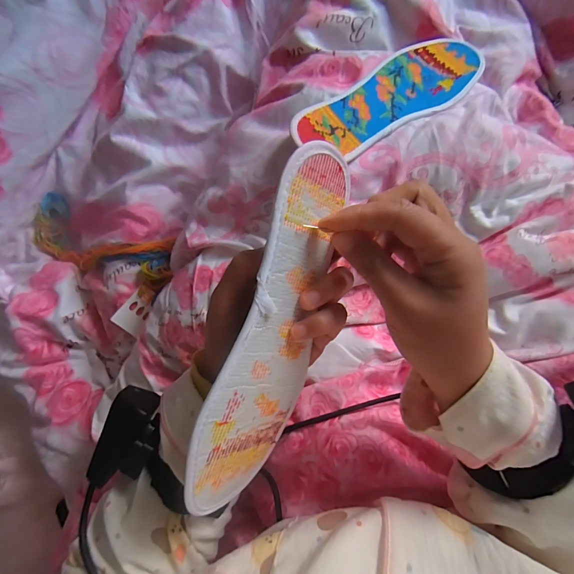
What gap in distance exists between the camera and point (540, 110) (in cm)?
43.3

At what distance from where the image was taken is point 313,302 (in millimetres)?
211

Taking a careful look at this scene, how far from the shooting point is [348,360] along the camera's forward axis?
13.38 inches

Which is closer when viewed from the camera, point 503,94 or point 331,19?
point 331,19

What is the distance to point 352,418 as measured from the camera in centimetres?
31.1

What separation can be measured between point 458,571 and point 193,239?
1.074 feet

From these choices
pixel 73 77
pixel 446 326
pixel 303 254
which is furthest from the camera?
pixel 73 77

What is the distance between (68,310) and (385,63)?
52.3 cm

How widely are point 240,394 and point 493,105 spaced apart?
0.402 m

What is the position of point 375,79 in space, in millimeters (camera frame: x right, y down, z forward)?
(89, -209, 340)

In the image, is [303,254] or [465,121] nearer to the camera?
[303,254]

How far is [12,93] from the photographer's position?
518 mm

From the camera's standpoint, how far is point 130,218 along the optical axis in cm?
46.9

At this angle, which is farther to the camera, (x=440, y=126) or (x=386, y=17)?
(x=386, y=17)

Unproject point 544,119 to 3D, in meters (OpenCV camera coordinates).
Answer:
(0.326, -0.213, 0.429)

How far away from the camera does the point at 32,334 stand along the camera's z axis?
495 millimetres

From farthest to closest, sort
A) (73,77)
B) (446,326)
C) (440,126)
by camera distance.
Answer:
(73,77) > (440,126) > (446,326)

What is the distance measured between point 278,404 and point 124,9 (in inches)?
26.18

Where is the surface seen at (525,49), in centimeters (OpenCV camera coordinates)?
(31.1, -31.0, 44.1)

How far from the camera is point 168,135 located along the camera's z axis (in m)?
0.489

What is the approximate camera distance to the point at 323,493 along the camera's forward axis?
0.943 ft

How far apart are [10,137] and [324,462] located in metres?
0.646

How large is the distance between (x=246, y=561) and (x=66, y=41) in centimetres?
72.0
